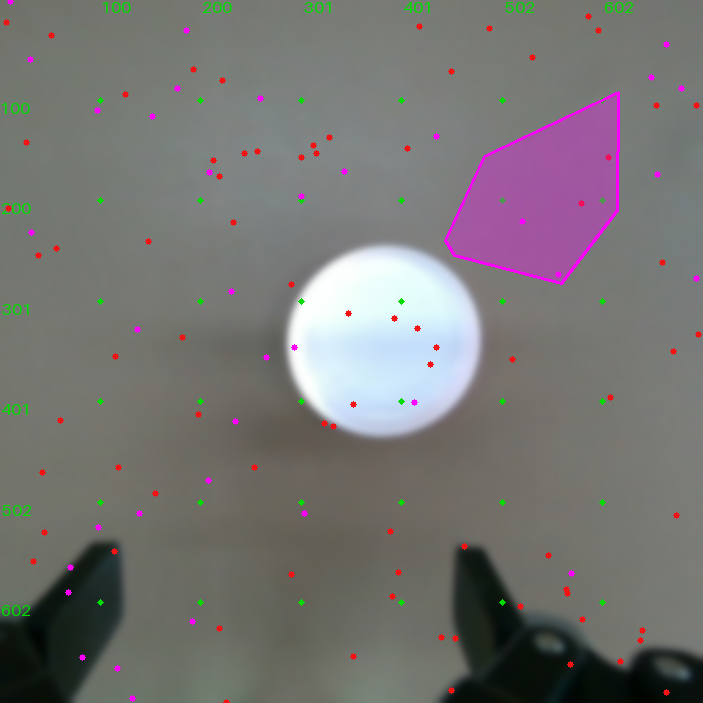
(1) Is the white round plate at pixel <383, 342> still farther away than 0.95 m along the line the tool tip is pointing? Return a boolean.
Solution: False
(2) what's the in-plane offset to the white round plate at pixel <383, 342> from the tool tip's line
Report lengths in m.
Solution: right: 0.066, up: 0.025
